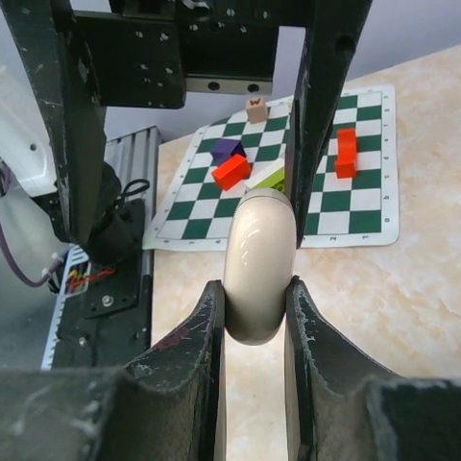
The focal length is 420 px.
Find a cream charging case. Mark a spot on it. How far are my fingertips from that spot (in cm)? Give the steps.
Where the fingertips would meet: pixel (260, 290), depth ~ 14.9 cm
Cream charging case: pixel (258, 240), depth ~ 12.7 cm
Ahead = object depth - fingertip depth = 12.7 - 14.9 = -2.2 cm
Right of the fingertips ~ 0.0 cm
Down from the fingertips ~ -1.8 cm
Total distance = sqrt(ahead**2 + right**2 + down**2) = sqrt((-2.2)**2 + 0.0**2 + (-1.8)**2) = 2.8 cm
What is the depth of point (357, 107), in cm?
64.9
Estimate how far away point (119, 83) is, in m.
0.194
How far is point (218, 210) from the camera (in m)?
0.575
